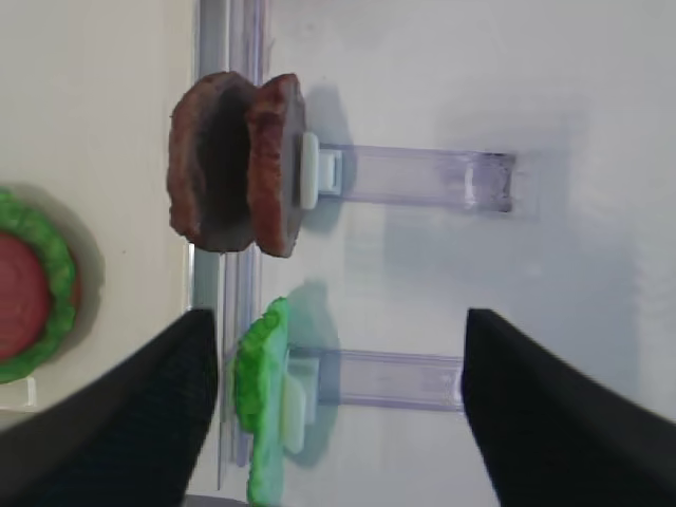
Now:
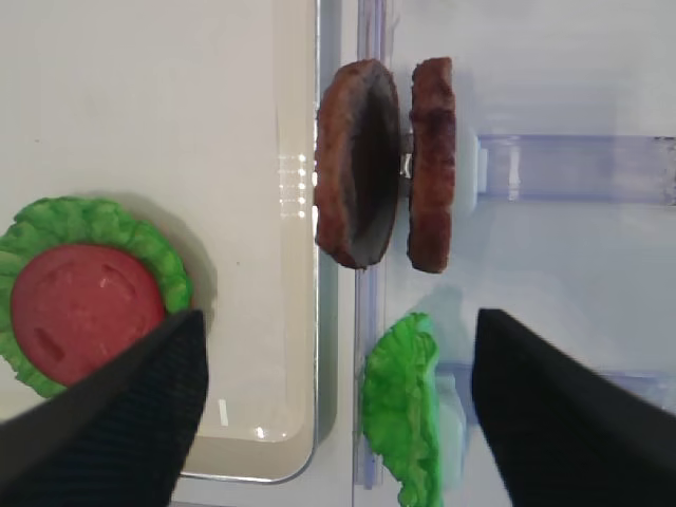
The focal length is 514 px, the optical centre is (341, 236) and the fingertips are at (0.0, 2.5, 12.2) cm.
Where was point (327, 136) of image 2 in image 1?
[176, 131]
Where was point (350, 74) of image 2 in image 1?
[203, 81]
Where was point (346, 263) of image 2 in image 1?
[200, 245]
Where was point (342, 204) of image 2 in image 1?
[189, 190]
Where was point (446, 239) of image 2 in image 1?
[277, 222]
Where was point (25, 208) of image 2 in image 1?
out of view
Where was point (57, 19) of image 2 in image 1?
out of view
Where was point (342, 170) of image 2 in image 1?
[189, 160]
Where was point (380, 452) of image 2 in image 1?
[252, 431]
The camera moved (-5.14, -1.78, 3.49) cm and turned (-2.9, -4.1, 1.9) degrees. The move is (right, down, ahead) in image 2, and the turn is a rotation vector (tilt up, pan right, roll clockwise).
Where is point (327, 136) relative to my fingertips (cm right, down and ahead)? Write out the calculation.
Match in image 1: (176, 131)
Lens distortion: small
With the camera's turn undone = (176, 131) rotated by (2.9, 4.1, -1.9) degrees = (210, 111)
Disparity in x = 210 − 327 = -117 px
Pixels from centre = 210 − 341 = -131 px
Depth = (focal length × move right − pixels from centre × move ahead) / disparity = (514 × (-5.14) − (-131) × 3.49) / (-117) = (-2641.96 − (-457.19)) / (-117) = -2184.77 / (-117) = 18.7 cm
Right of the camera = (x − centre x) × depth / focal length = (327 − 341) × 18.7 / 514 = -0.5 cm
Down from the camera = (y − centre y) × depth / focal length = (136 − 236) × 18.7 / 514 = -3.6 cm
Offset = (right, down, depth) − fingertips = (-0.5, -3.6, 18.7) − (0.0, 2.5, 12.2) = (-0.5, -6.1, 6.5) cm
Between the fingers? no
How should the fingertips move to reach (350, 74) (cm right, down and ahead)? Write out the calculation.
Match in image 1: (203, 81)
Lens distortion: small
With the camera's turn undone = (203, 81) rotated by (2.9, 4.1, -1.9) degrees = (234, 59)
Disparity in x = 234 − 350 = -116 px
Pixels from centre = 234 − 341 = -107 px
Depth = (focal length × move right − pixels from centre × move ahead) / disparity = (514 × (-5.14) − (-107) × 3.49) / (-116) = (-2641.96 − (-373.43)) / (-116) = -2268.53 / (-116) = 19.6 cm
Right of the camera = (x − centre x) × depth / focal length = (350 − 341) × 19.6 / 514 = 0.3 cm
Down from the camera = (y − centre y) × depth / focal length = (74 − 236) × 19.6 / 514 = -6.2 cm
Offset = (right, down, depth) − fingertips = (0.3, -6.2, 19.6) − (0.0, 2.5, 12.2) = (0.3, -8.7, 7.4) cm
Between the fingers? no
